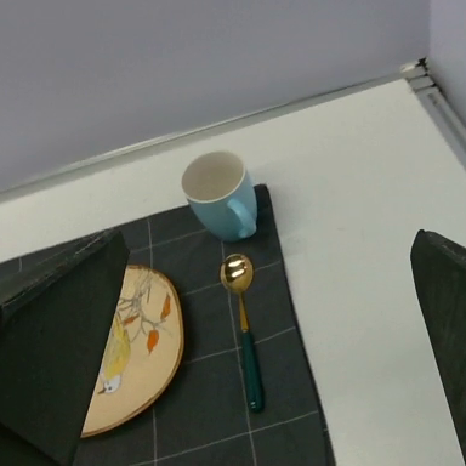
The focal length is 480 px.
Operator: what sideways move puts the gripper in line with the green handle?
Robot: The side-to-side move that centers the gripper on the green handle is 12 mm left.
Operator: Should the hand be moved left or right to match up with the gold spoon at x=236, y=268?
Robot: From the hand's current position, the gold spoon is to the left.
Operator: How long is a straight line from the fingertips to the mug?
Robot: The straight-line distance between the gripper tips and the mug is 450 mm.
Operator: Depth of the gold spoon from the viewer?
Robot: The photo places the gold spoon at a depth of 570 mm.
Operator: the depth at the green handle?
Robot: The green handle lies at roughly 486 mm from the camera.
